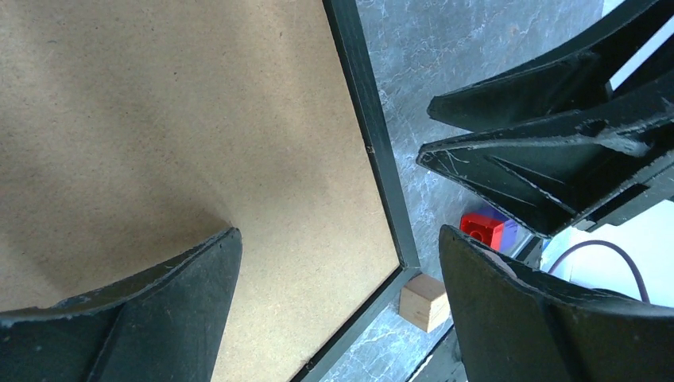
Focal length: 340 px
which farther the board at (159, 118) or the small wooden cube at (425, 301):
the small wooden cube
